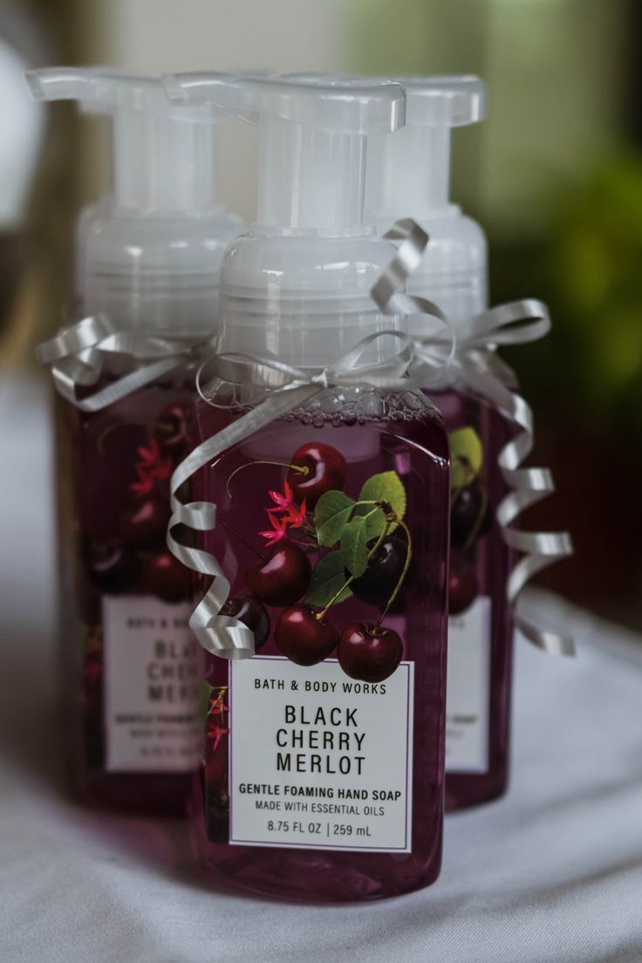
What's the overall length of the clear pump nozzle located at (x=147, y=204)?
about 0.066 m

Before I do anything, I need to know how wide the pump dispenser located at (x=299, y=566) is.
about 0.053 m

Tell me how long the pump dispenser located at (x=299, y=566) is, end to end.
about 0.181 m

